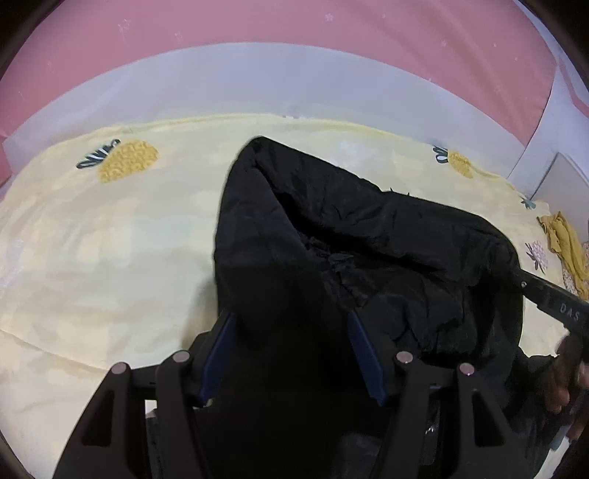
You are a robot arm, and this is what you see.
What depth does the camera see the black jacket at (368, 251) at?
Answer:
about 0.186 meters
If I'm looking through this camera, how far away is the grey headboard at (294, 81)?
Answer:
about 0.321 meters
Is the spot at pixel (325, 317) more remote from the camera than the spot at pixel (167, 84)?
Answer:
no
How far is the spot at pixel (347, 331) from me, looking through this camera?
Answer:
about 0.107 meters
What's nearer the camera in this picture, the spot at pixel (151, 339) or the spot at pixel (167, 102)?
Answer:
the spot at pixel (151, 339)
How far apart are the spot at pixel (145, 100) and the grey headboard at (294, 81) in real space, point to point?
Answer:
about 0.284 meters
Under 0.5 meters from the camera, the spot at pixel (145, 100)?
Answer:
yes
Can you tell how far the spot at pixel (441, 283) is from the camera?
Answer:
about 0.147 meters
